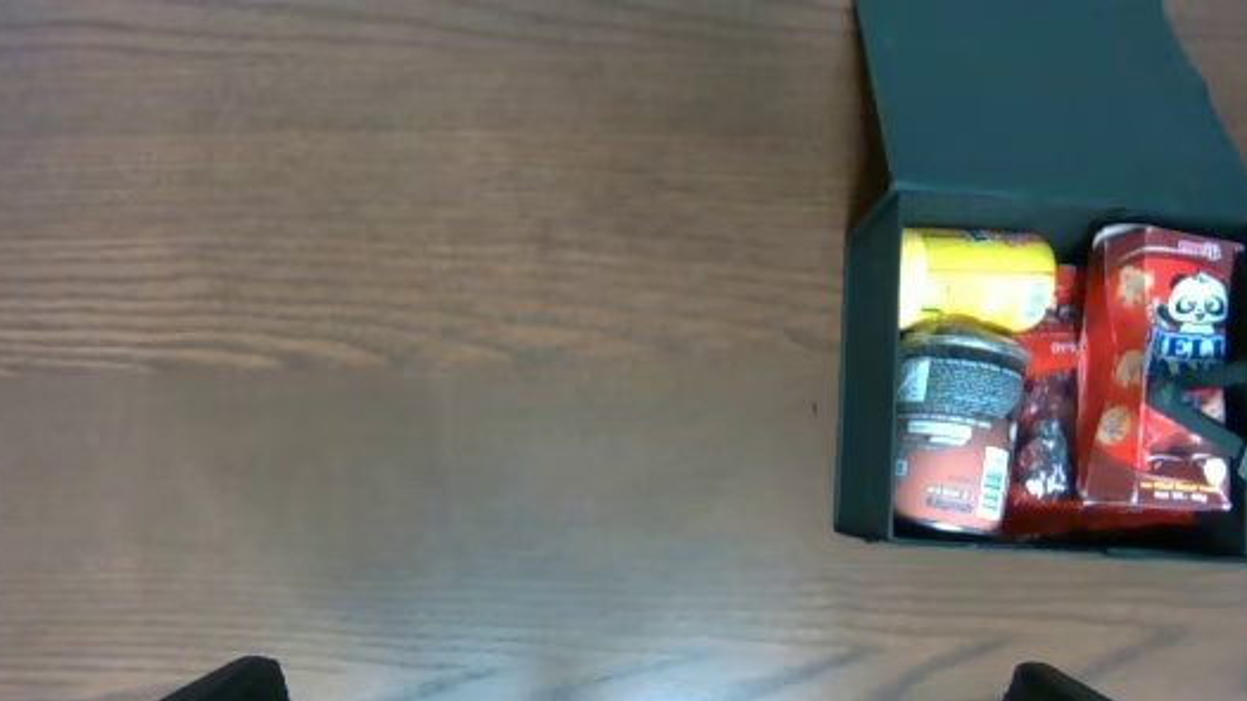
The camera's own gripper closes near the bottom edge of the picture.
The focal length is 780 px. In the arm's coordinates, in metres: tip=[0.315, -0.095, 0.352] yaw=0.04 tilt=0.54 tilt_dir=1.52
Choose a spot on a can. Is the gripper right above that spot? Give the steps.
Can: at (960, 360)
Spot straight below the gripper: (599, 533)
Error right in the image ~ 0.187 m
Error up in the image ~ 0.096 m
Image right, in the arm's axes = (cos(yaw), sin(yaw)) = (cos(0.04), sin(0.04)) = (0.999, 0.040)
Image up, in the arm's axes = (-sin(yaw), cos(yaw)) = (-0.040, 0.999)
Move = error right * image right + error up * image up = 0.187 * (0.999, 0.040) + 0.096 * (-0.040, 0.999) = (0.183, 0.103) m
New position = tip + move = (0.315, -0.095) + (0.183, 0.103) = (0.498, 0.008) m
Distance to move = sqrt(0.183**2 + 0.103**2) = 0.210 m
Lined up (within 0.02 m)? 0.210 >= 0.02, so no
